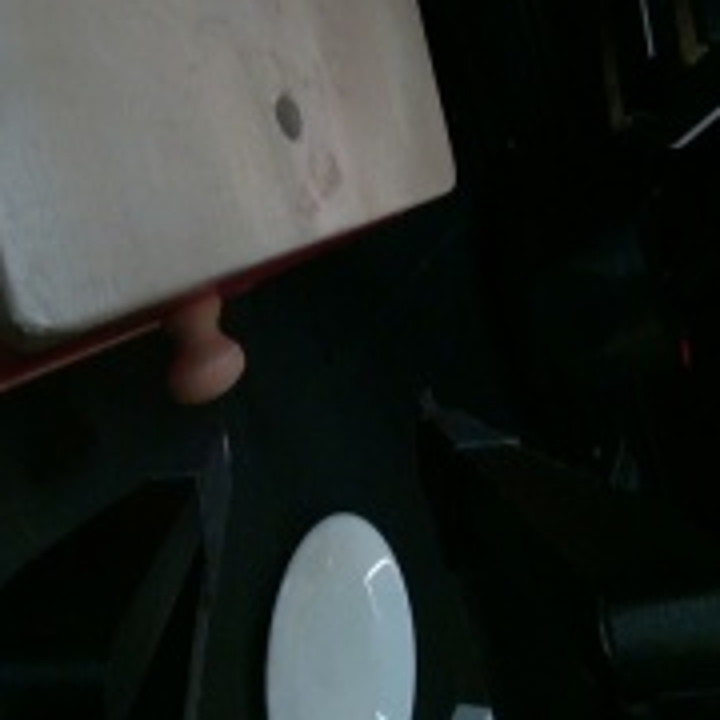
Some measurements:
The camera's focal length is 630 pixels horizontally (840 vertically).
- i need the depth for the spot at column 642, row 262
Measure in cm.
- Around 43.5 centimetres.
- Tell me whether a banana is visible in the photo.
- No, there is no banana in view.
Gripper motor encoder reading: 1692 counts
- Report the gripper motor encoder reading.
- The gripper motor encoder reads 1692 counts.
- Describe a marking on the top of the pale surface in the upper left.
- It has a dark, oval spot on it.
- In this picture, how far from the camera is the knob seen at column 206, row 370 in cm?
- Around 17.2 centimetres.
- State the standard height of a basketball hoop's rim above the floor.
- A standard basketball rim is 10 feet, or about 3.05 metres, above the floor.
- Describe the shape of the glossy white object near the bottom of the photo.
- It looks like a smooth, elongated oval.
